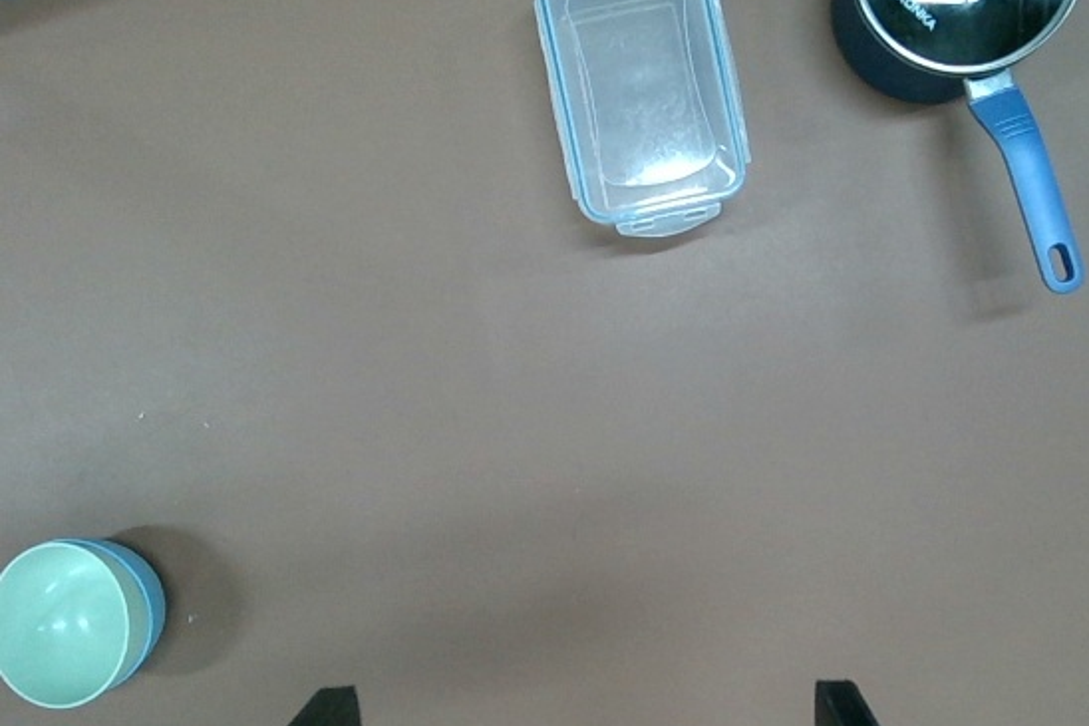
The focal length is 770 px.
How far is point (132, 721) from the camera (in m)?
0.700
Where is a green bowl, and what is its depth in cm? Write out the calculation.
Position in the image: (60, 623)
Endpoints: (83, 540), (83, 703)
Size in pixels = 703 - 540 = 163 px
True size: about 14.0 cm
Distance = focal length * true size / size in pixels = 770 * 14.0 / 163 = 66.1 cm
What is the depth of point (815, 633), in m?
0.680
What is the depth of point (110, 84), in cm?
65.5
